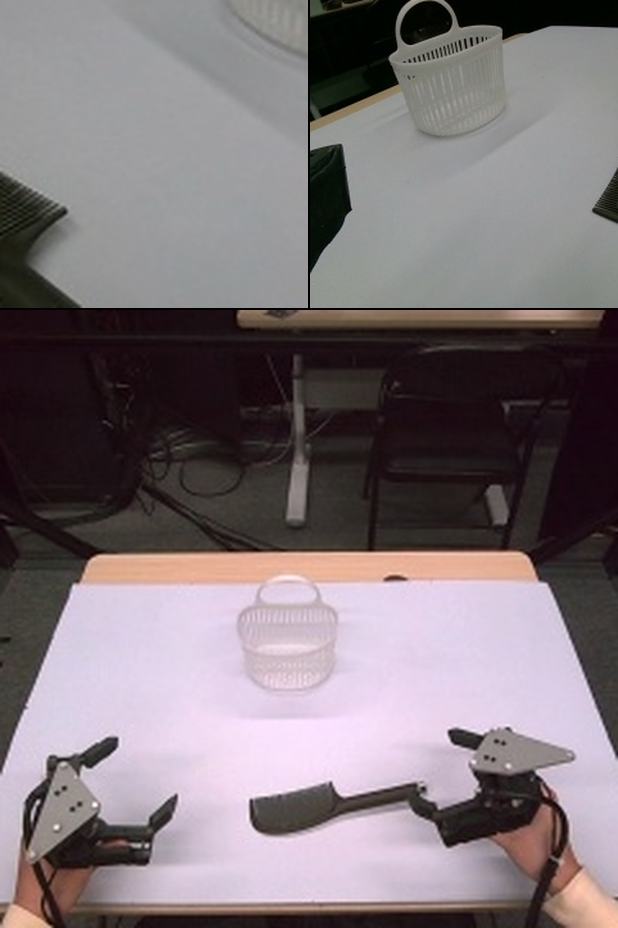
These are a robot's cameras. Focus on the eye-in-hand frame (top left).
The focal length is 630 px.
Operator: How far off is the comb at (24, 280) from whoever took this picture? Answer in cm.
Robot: The depth is 18.6 centimeters.
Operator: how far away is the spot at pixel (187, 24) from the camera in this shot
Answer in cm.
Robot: It's roughly 33.3 centimeters from the lens.
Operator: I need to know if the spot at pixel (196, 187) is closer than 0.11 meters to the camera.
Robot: No
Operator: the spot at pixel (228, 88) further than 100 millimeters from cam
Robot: Yes
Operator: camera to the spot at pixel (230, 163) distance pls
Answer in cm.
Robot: 24.6 centimeters from the camera.
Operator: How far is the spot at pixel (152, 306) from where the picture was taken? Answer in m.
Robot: Its depth is about 0.194 meters.
